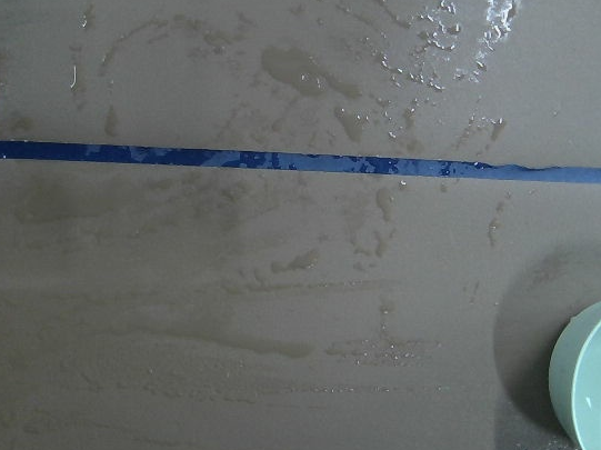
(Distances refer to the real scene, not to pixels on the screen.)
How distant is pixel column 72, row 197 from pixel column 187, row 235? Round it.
Close to 7 centimetres.
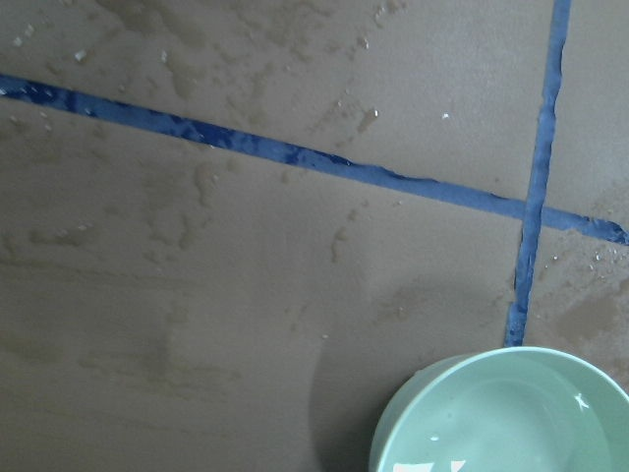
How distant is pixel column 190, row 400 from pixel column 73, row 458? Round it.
Close to 5 centimetres.
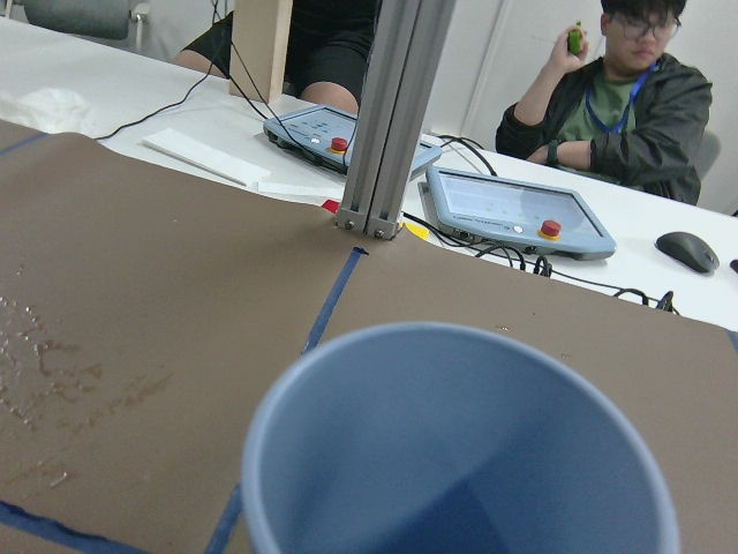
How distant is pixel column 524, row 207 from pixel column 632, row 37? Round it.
Close to 76 centimetres.
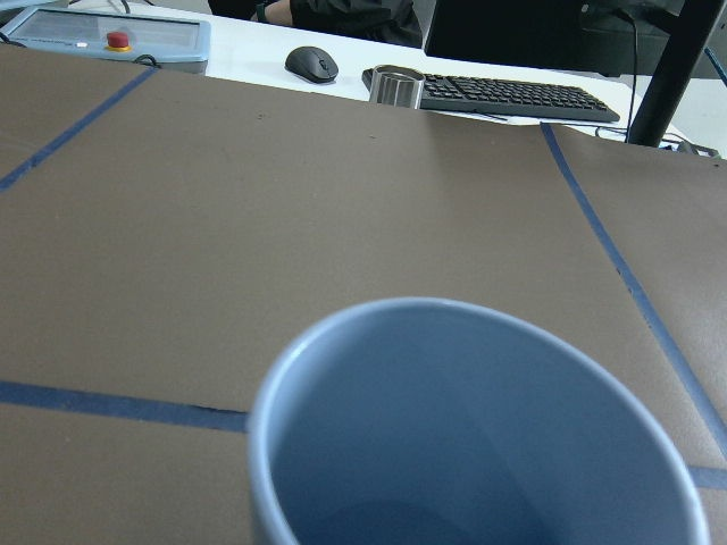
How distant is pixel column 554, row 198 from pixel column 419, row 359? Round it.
Close to 34 centimetres.
